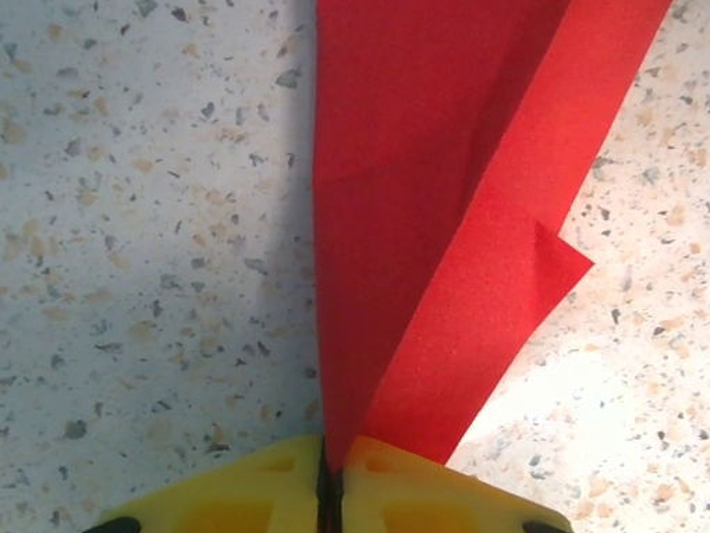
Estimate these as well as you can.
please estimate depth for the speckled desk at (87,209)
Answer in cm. about 8.9 cm
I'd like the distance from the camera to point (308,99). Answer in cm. about 9.3 cm
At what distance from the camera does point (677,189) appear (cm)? about 10.3 cm
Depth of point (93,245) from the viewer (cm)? about 8.9 cm
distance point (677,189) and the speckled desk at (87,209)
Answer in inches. about 4.2 in
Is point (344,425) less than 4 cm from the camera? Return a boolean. false
